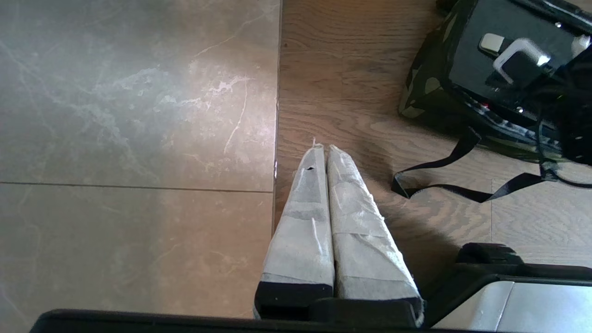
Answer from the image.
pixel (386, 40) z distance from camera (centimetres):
62.3
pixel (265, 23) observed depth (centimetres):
62.7
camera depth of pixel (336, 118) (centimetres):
61.6
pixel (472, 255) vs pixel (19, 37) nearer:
pixel (472, 255)
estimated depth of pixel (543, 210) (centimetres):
60.3
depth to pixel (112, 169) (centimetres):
60.6
